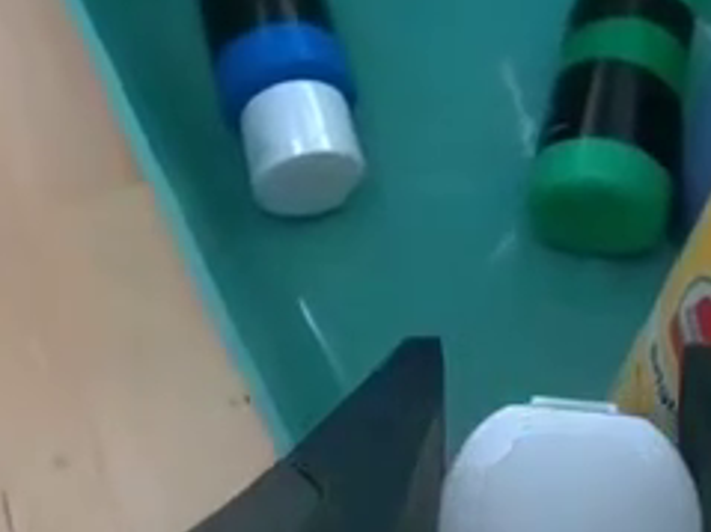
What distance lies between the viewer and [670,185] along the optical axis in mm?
213

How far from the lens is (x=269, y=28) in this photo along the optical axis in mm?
231

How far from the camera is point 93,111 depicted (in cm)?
26.6

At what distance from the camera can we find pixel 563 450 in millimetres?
95

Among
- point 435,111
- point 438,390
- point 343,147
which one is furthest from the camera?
point 435,111

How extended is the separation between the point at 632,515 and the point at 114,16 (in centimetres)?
21.0

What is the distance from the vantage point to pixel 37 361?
23.4 centimetres

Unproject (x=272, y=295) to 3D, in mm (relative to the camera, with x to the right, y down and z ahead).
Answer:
(-19, 7, 233)

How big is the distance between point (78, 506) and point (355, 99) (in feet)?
0.366

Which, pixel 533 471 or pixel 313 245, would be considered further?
pixel 313 245

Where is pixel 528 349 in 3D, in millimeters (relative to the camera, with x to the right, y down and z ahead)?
(41, 20, 224)

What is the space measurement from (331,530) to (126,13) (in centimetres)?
22.3

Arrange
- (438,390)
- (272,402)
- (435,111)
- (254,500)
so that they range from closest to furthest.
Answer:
(254,500) → (438,390) → (272,402) → (435,111)

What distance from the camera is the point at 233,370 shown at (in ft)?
0.753

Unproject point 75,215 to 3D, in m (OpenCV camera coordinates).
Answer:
(-0.069, -0.013, 0.252)

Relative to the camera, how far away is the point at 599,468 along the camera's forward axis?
0.307 feet

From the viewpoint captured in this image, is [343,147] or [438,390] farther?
[343,147]

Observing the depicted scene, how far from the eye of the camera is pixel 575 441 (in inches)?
3.74

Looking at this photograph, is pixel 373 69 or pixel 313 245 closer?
pixel 313 245

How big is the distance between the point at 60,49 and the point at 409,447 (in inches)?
8.98

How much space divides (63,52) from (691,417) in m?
0.227

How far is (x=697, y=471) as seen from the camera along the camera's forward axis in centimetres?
9.4
